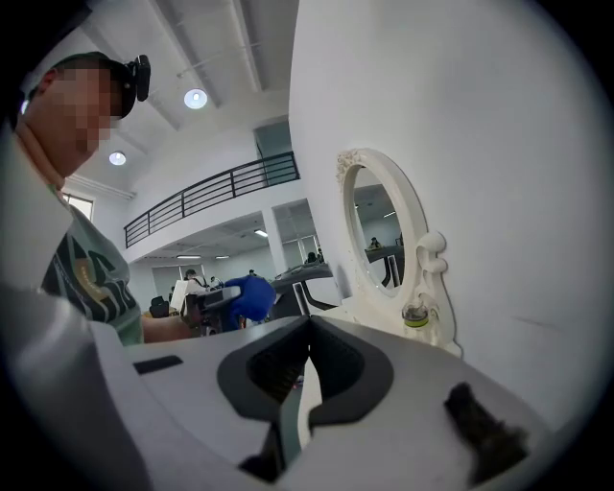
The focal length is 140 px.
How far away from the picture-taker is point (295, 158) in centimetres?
280.5

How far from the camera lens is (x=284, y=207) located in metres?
2.862

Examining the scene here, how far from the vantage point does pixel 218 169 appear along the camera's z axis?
9.370 feet

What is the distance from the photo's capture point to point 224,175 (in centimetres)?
284.1

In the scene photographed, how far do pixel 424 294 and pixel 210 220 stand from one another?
350.0cm

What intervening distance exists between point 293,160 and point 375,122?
294.8cm

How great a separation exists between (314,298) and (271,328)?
44.43 inches

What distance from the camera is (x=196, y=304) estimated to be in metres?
0.218

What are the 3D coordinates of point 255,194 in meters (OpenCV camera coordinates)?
(-1.067, -1.036, 2.730)

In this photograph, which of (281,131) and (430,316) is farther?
(281,131)

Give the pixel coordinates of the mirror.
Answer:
(379,235)

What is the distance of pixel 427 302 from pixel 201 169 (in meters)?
4.345

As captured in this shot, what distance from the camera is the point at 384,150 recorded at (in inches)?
13.88

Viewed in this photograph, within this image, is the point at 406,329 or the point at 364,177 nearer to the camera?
the point at 406,329

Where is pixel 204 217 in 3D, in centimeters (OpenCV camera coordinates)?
(-227.8, -62.8, 276.2)

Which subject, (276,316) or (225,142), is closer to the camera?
(276,316)

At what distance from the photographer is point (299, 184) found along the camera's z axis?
8.885ft

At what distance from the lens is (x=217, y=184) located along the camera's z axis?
284.6cm
